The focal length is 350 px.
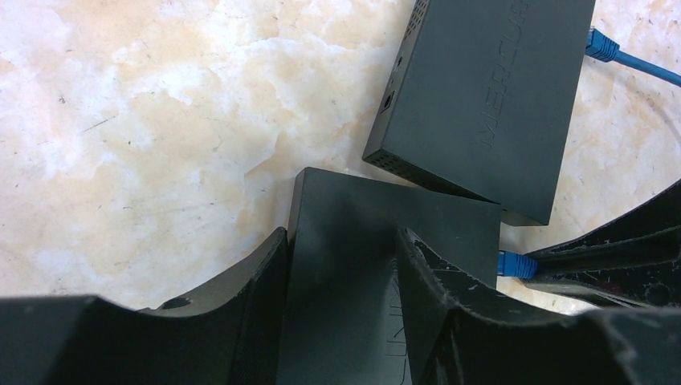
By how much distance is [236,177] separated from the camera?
159 mm

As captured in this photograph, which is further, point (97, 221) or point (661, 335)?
point (97, 221)

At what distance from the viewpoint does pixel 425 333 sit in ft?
0.308

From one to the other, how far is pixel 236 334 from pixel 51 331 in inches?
1.49

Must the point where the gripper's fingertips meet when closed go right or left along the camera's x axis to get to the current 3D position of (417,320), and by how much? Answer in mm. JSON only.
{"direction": "right", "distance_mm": 21}

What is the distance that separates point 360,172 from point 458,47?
0.080 metres

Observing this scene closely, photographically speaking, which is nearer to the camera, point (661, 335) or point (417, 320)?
point (661, 335)

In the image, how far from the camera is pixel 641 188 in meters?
0.238

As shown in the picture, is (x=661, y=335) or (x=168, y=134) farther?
(x=168, y=134)

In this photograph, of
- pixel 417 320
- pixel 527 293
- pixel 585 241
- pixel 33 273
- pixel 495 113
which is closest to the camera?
pixel 417 320

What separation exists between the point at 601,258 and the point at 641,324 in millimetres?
141

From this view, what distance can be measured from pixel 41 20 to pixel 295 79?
106 millimetres

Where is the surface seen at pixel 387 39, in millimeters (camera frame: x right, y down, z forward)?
(23, -84, 191)

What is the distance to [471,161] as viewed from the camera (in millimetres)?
169

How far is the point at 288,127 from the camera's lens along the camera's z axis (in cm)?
16.9

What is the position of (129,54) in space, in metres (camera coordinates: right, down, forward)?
(-0.095, -0.061, 0.151)

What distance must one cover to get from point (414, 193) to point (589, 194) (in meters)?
0.144

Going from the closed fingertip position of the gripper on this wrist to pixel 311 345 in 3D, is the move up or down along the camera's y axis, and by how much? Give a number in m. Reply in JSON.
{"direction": "down", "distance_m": 0.041}

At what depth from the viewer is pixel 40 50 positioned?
0.463 ft

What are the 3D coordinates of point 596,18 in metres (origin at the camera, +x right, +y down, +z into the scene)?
(0.178, -0.124, 0.244)

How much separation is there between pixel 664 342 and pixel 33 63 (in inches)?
7.94

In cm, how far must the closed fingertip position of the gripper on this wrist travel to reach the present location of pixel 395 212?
2.4

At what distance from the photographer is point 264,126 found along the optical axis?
0.165 meters

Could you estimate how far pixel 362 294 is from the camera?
0.145 meters

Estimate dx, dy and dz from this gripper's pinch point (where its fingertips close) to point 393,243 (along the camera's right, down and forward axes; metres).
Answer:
(0.020, 0.003, 0.001)

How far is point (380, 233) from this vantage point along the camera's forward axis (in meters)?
0.149

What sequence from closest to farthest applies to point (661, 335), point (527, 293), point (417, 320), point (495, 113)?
point (661, 335)
point (417, 320)
point (495, 113)
point (527, 293)
